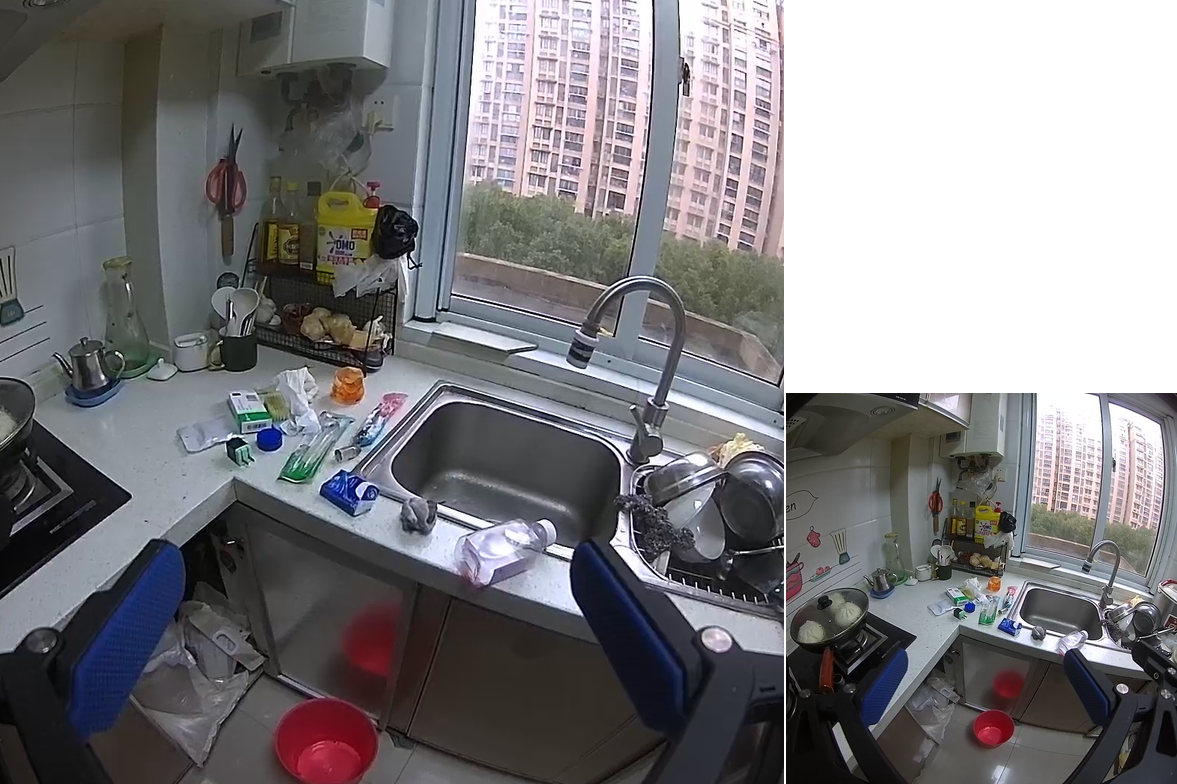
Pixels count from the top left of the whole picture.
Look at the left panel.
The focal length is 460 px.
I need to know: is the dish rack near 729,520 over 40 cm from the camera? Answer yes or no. yes
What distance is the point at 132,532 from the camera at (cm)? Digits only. 52
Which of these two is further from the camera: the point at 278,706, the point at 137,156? point at 278,706
